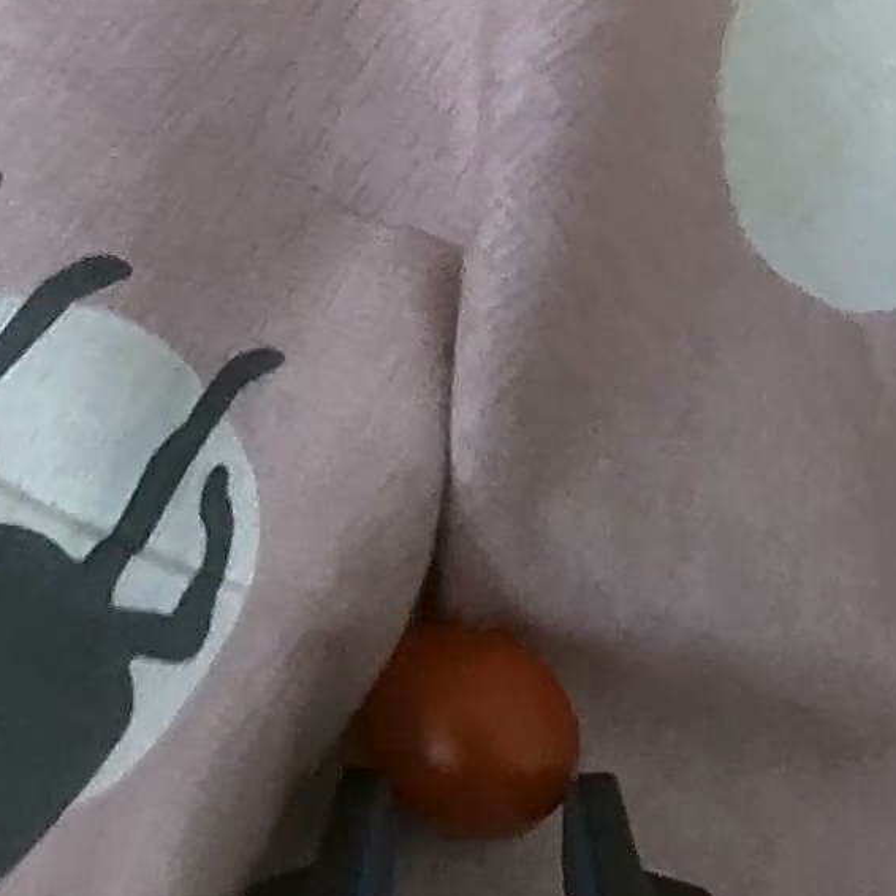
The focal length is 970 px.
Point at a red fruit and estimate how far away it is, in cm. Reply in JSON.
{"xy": [474, 730], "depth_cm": 11.5}
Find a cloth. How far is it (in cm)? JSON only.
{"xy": [648, 2], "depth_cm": 10.5}
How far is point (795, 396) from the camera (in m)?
0.137
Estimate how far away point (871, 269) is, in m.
0.146
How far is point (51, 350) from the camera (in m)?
0.111
